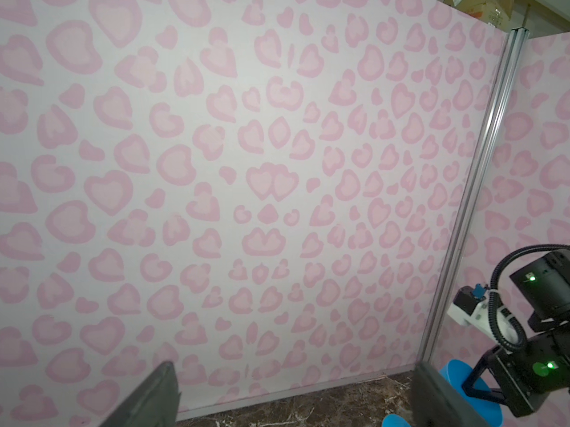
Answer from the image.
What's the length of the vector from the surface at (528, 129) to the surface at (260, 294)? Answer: 771 millimeters
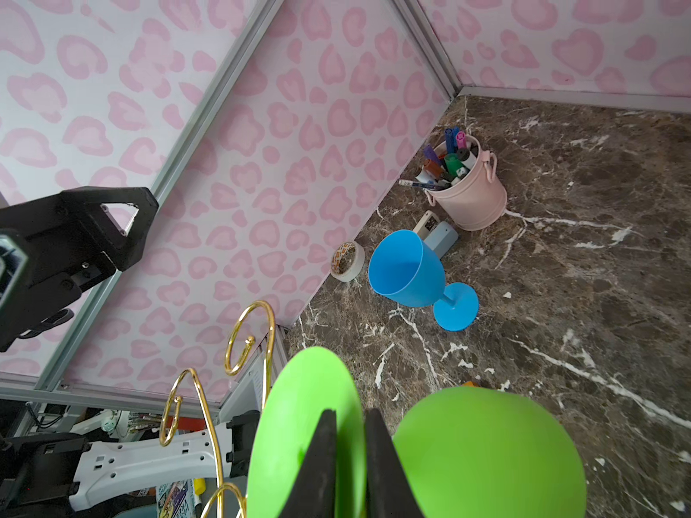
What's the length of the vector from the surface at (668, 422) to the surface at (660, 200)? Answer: 227 millimeters
